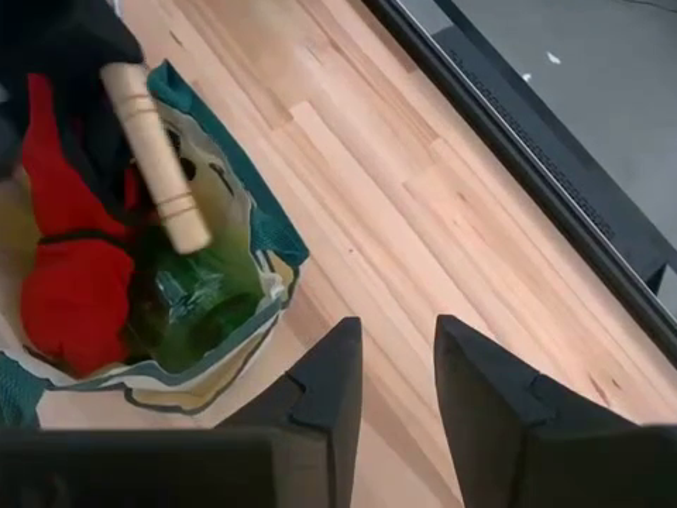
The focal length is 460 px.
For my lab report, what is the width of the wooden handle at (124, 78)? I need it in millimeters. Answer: 17 mm
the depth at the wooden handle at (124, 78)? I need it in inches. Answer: 8.3 in
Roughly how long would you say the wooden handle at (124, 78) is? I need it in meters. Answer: 0.092 m
